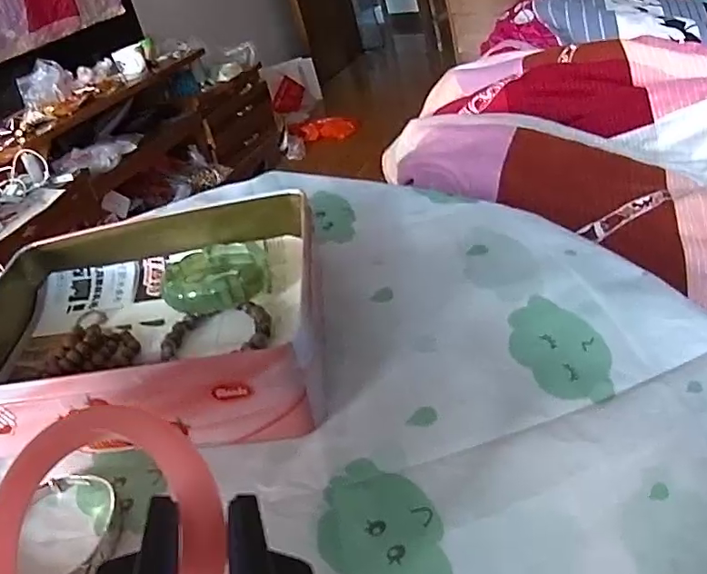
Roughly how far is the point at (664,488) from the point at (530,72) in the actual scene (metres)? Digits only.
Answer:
0.71
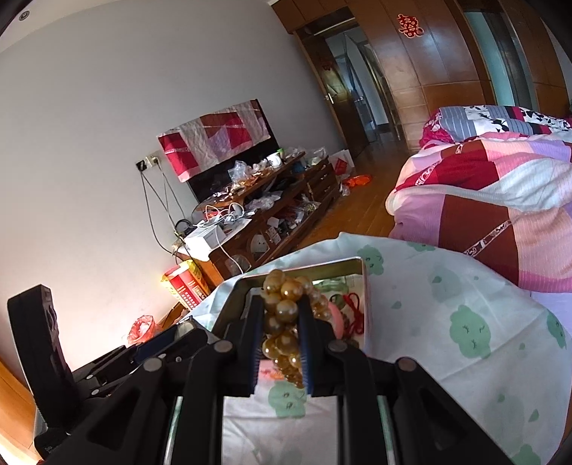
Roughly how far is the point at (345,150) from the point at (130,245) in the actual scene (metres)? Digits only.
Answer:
2.52
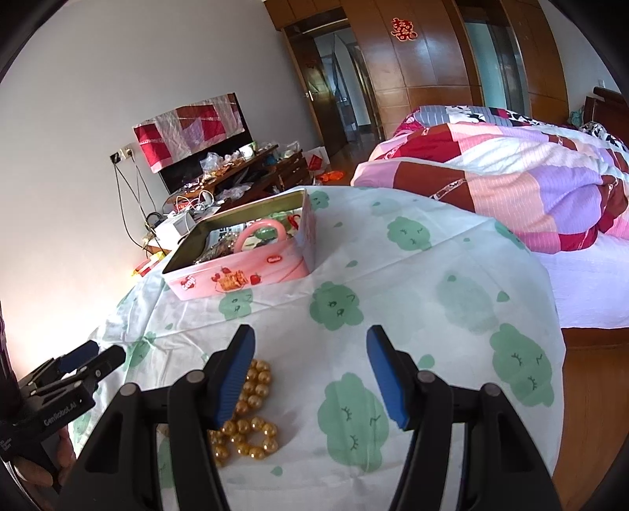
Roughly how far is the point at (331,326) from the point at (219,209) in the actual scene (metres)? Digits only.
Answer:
1.24
